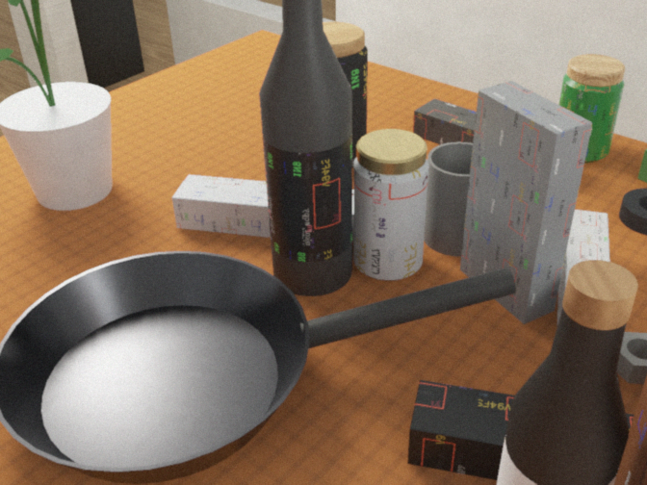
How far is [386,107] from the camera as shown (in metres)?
1.016

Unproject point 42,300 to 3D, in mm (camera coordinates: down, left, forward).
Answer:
(48, 233, 632)

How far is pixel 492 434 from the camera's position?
20.19 inches

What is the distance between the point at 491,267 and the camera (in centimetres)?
67.5

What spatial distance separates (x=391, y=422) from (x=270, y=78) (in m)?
0.284

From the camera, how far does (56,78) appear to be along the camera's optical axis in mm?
2238

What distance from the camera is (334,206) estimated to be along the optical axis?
64.8cm

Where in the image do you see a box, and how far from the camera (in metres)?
(523,193), 0.605 metres

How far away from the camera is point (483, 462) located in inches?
20.48

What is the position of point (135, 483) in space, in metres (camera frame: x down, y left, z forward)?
(0.169, 0.132, 0.532)

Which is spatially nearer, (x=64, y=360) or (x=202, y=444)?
(x=202, y=444)

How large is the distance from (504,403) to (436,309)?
95mm

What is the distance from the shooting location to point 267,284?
65.1 centimetres

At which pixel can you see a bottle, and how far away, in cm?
[575, 389], 36.1 cm

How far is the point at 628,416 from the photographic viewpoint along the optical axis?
523mm

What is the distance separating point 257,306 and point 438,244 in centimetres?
19.8

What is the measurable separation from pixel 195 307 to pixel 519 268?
28.6 cm

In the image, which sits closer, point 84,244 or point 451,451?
point 451,451

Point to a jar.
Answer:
(389, 203)

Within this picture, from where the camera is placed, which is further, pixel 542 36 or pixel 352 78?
pixel 542 36
